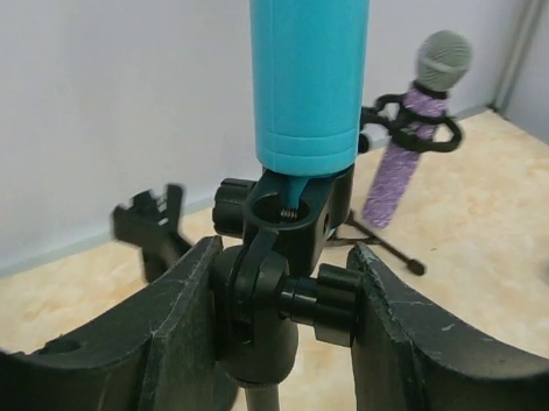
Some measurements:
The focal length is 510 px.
Q1. Estimate how far from the lens the spot at <279, 267> is.
A. 11.7 centimeters
B. 6.6 centimeters
A1. A

Q2. I'd like the distance from the camera to the spot at <516, 142>.
A. 81.1 centimeters
B. 47.0 centimeters
A2. A

Q3. Looking at this photo, what's the depth of the spot at <296, 387>?
A. 67.7 centimeters
B. 47.9 centimeters
A3. B

Q4. Which sits in front relative to the camera, the spot at <205, 229> or the spot at <433, 313>?
A. the spot at <433, 313>
B. the spot at <205, 229>
A4. A

Q5. i need the depth for the spot at <226, 334>
A. 7.3 centimeters
B. 12.4 centimeters
C. 35.1 centimeters
D. 20.8 centimeters
A5. B

Q6. Depth of the spot at <434, 112> from the viewer?
A. 89.8 centimeters
B. 50.0 centimeters
A6. B

